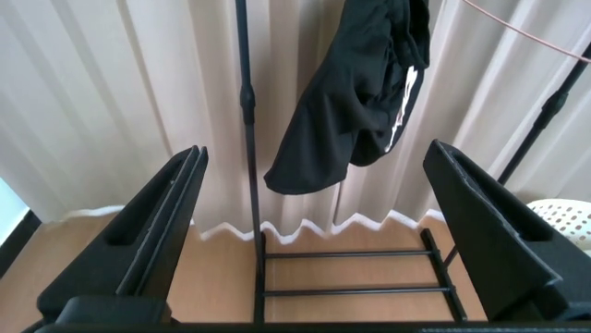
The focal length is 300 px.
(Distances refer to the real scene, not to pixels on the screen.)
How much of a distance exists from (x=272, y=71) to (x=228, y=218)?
0.75 meters

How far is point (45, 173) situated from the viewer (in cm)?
122.5

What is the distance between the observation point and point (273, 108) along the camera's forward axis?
1.01 metres

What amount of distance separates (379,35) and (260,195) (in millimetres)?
890

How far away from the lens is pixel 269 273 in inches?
50.09

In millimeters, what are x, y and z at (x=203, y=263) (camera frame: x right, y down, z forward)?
(-386, 421, 1301)

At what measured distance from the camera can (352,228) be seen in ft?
4.79

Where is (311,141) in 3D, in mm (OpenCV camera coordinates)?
(35, -44, 573)

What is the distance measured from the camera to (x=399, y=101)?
661mm

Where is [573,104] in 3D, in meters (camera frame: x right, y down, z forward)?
(0.982, -0.213, 1.050)

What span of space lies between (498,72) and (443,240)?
78.0cm

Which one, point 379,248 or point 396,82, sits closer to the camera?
point 396,82

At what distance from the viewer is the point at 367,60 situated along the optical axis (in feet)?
1.72

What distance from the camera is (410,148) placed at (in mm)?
1207

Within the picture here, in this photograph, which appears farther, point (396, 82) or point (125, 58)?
point (125, 58)

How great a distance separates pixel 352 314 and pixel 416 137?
2.399ft

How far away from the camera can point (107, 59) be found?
2.974ft

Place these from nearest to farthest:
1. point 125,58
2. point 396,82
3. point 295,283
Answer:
point 396,82 < point 125,58 < point 295,283

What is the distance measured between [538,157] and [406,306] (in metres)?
0.81

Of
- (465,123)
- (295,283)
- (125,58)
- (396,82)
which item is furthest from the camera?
(295,283)

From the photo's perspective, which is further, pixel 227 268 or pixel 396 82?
pixel 227 268

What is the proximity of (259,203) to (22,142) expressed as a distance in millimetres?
922

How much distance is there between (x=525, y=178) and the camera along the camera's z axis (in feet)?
4.30
